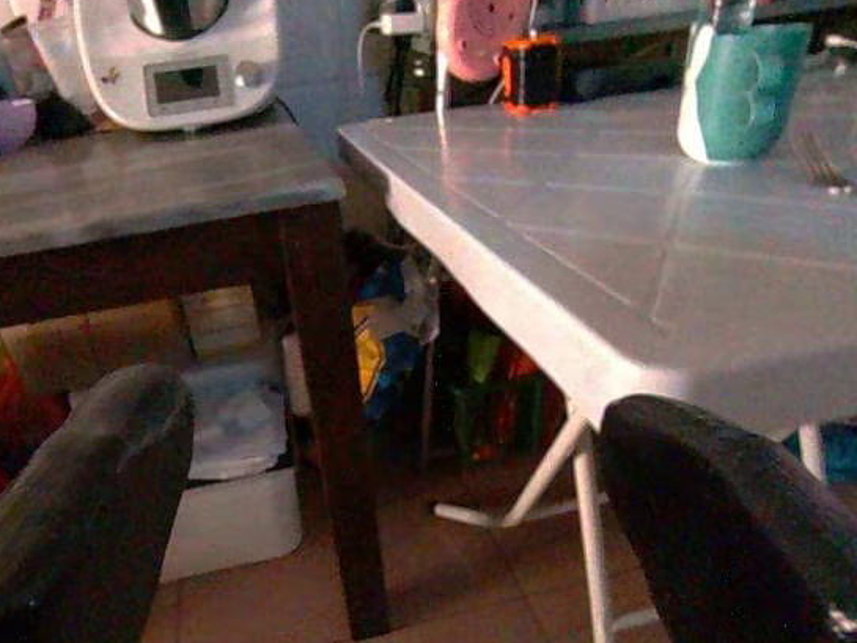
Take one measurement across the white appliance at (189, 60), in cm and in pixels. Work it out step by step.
Real span ≈ 27.7 cm
Edge pixels: (82, 60), (279, 60)
Span in pixels = 279 - 82 = 197 px
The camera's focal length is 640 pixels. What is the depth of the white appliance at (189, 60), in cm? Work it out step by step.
Depth = focal length × real span / span in pixels = 640 × 27.7 / 197 = 90.0 cm
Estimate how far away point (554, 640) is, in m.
0.94
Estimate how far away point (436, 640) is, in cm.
96.5
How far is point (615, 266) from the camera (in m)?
0.35
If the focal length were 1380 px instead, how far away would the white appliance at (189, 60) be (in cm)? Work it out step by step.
Depth = focal length × real span / span in pixels = 1380 × 27.7 / 197 = 194.0 cm
